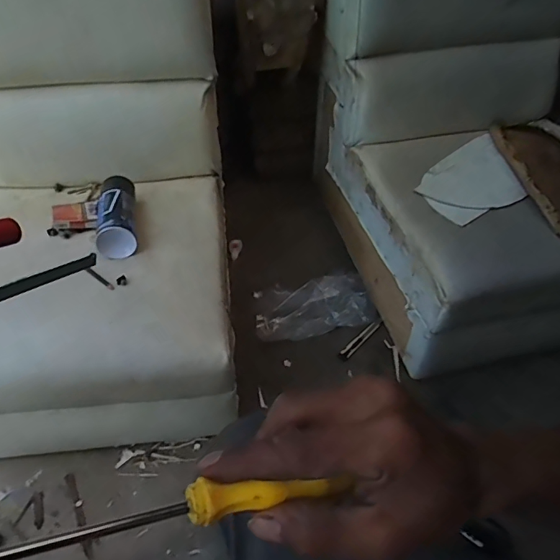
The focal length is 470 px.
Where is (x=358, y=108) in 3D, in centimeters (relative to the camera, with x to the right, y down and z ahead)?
(16.6, -36.2, 98.6)

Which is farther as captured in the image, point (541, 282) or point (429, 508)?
point (541, 282)

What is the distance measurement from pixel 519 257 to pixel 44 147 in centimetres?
96.4

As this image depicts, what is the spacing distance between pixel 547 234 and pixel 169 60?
0.766m

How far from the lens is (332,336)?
1.032 m

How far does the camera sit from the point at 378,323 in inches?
41.85

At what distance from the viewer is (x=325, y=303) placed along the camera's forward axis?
107.2 centimetres

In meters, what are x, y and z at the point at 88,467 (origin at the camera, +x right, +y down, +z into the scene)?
(-0.348, 0.341, 0.848)

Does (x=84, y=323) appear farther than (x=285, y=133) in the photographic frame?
No

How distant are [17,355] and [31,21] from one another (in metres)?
0.557

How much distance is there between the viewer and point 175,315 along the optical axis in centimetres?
72.7

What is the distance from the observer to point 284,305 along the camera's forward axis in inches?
42.99

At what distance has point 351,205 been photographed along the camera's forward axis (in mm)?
1123

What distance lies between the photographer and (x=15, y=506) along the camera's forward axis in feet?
2.635

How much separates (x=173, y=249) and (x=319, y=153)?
58.9 cm

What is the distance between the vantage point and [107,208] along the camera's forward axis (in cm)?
79.8

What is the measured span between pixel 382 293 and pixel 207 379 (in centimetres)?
48.8

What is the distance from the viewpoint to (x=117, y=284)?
74.8 centimetres

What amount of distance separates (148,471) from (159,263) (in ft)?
1.252

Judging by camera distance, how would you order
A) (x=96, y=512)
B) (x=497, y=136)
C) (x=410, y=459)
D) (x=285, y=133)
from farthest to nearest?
(x=285, y=133) → (x=497, y=136) → (x=96, y=512) → (x=410, y=459)

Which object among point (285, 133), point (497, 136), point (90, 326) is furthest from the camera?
point (285, 133)

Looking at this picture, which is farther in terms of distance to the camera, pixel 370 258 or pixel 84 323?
pixel 370 258

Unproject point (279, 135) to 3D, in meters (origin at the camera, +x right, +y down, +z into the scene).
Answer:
(-0.001, -0.371, 1.197)
